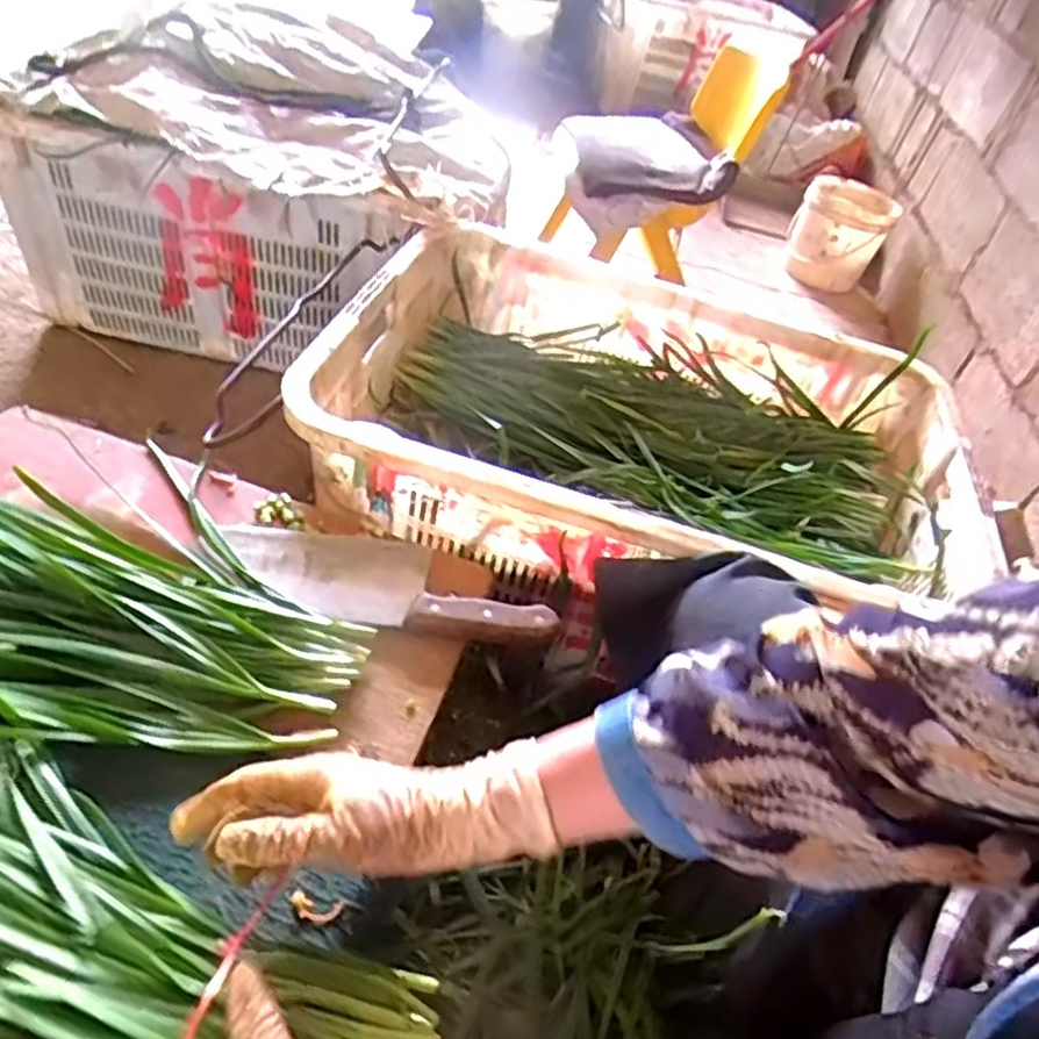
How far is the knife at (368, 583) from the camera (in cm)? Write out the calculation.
Opposite edges: (243, 561), (554, 611)
True span across the line of sight: about 25.9 cm
Span in pixels = sqrt((554 - 243)^2 + (611 - 561)^2) = 315 px
Focal length: about 760 px
Depth = focal length * true span / span in pixels = 760 * 25.9 / 315 = 62.5 cm
